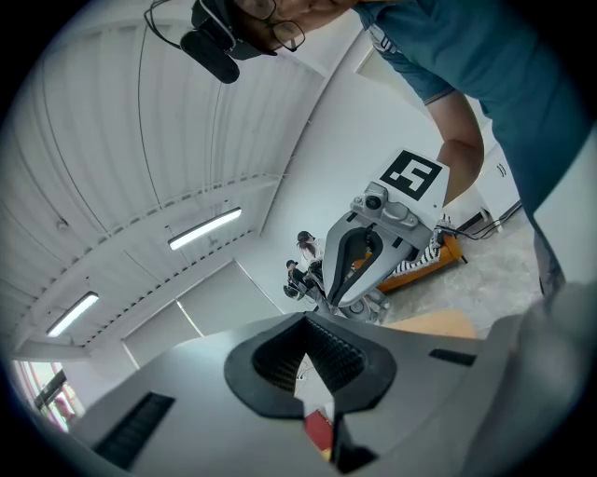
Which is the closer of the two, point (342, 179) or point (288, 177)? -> Point (342, 179).
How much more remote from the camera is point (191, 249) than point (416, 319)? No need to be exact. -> 5 ft.
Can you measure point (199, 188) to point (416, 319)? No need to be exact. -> 8 ft.
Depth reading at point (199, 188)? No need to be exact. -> 5 ft.
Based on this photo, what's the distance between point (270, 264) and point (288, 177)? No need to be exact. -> 7 ft.
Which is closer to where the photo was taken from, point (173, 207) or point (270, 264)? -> Point (173, 207).
